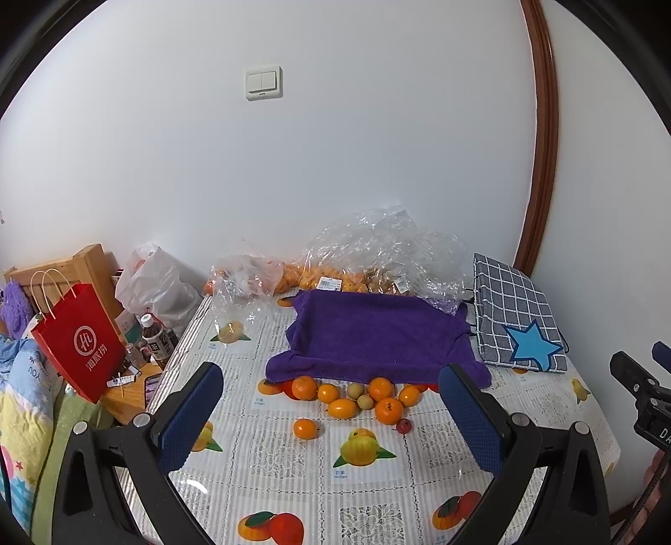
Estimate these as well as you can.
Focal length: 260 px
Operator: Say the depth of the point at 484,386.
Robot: Maybe 38.1 cm.
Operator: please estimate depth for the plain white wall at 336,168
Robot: I'd estimate 58.6 cm.
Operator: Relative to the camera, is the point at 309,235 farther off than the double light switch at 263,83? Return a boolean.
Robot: true
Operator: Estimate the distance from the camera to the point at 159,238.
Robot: Estimated at 66.3 cm.
